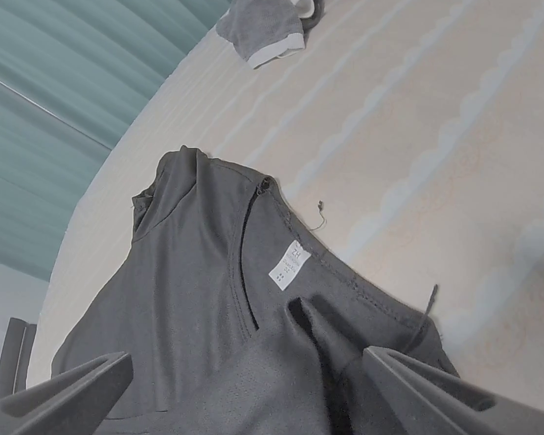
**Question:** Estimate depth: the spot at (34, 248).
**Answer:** 163.0 centimeters

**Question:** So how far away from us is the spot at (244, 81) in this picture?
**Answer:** 38.7 centimeters

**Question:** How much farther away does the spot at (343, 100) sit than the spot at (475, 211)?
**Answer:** 10.4 centimeters

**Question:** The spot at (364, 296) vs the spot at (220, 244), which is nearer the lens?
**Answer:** the spot at (364, 296)

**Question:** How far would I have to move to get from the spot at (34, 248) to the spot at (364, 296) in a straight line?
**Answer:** 259.3 centimeters

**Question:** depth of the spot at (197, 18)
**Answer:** 119.8 centimeters

